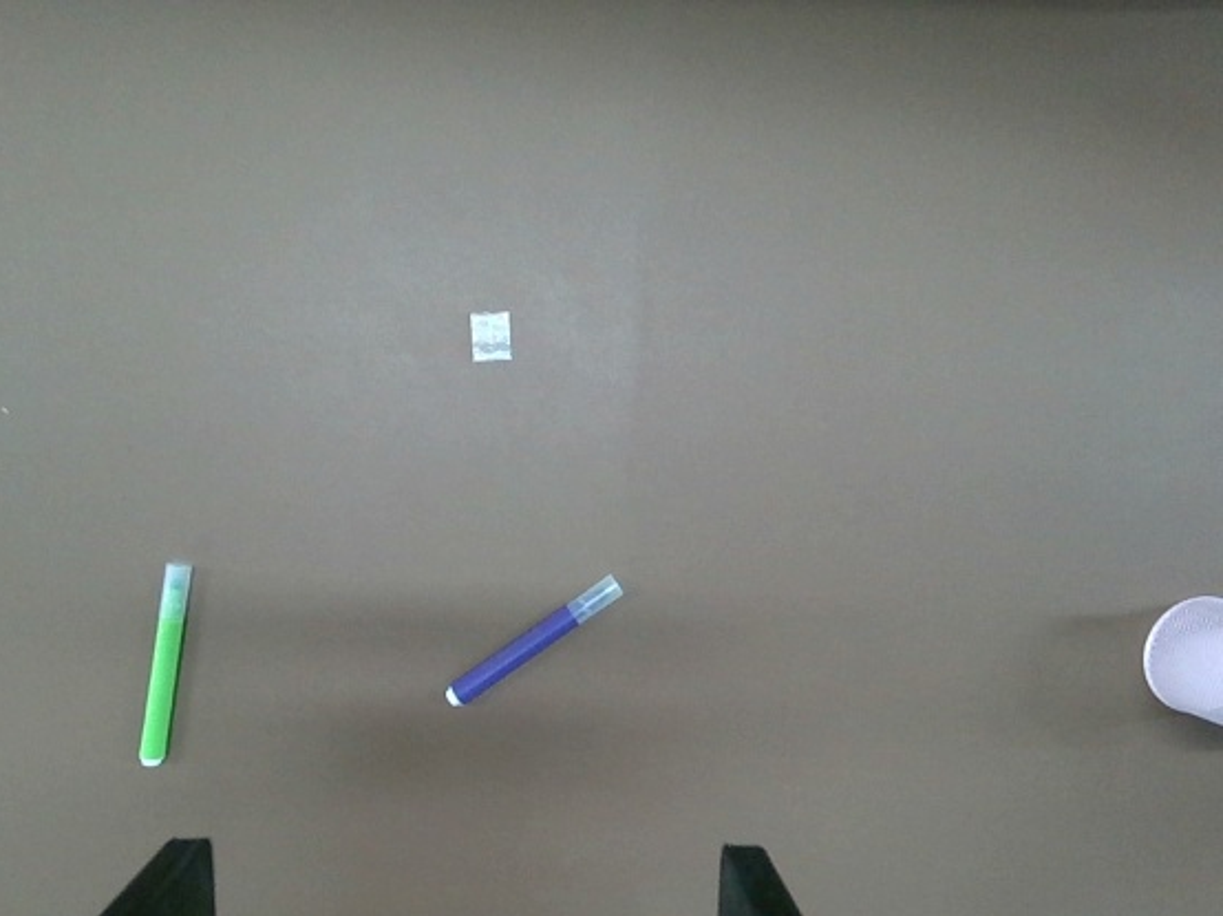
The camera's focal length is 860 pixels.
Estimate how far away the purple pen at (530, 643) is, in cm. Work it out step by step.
Physical size ≈ 13.3 cm
Endpoints: (448, 701), (616, 583)
Size in the image = √((616 − 448)² + (701 − 583)²) = 205 px
Distance = focal length × physical size ÷ size in the image = 860 × 13.3 ÷ 205 = 55.8 cm
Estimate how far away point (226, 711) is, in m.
0.555
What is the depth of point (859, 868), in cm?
58.8
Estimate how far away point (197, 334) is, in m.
0.527
